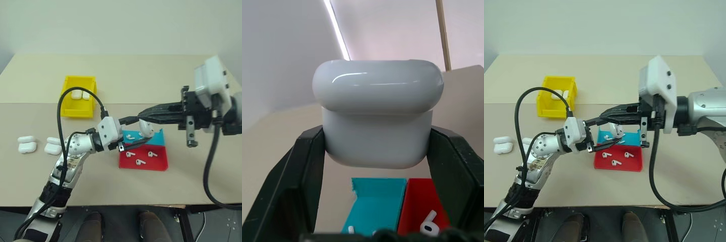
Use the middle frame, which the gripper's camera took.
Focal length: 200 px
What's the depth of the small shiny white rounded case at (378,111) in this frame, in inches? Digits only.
3.1
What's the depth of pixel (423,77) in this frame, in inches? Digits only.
2.8
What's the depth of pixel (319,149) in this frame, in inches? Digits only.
3.4
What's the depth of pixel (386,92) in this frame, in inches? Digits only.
2.9
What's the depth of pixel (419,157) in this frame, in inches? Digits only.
3.5
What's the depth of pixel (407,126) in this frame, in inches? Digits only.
3.3
